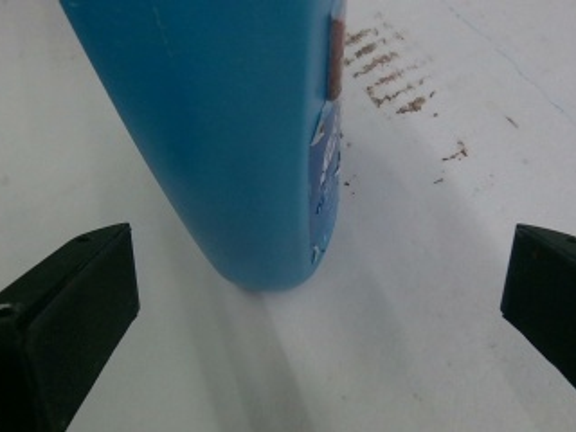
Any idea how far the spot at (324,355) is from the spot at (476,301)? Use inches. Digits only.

2.5

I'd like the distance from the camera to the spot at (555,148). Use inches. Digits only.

7.1

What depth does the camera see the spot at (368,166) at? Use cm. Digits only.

18.2

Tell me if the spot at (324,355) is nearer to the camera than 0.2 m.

Yes.

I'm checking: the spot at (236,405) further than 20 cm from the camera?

No.

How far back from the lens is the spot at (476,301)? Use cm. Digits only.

15.3

